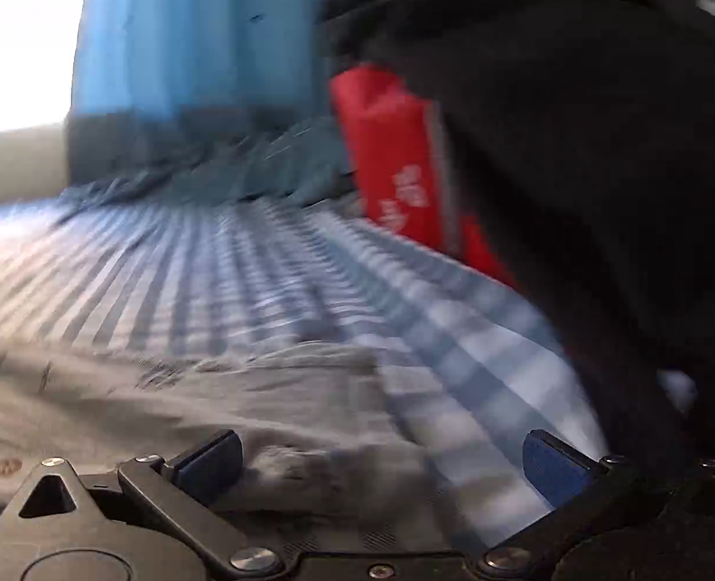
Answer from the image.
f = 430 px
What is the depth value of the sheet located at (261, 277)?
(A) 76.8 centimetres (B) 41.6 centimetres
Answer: B
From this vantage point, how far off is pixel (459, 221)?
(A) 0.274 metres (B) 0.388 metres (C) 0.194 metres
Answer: B
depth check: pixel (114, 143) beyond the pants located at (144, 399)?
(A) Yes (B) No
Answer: A
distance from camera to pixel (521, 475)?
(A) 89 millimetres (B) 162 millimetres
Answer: B
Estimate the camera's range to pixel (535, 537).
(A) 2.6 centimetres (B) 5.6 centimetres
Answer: B
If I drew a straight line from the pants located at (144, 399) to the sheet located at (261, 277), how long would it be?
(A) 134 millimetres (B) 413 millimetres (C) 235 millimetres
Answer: C
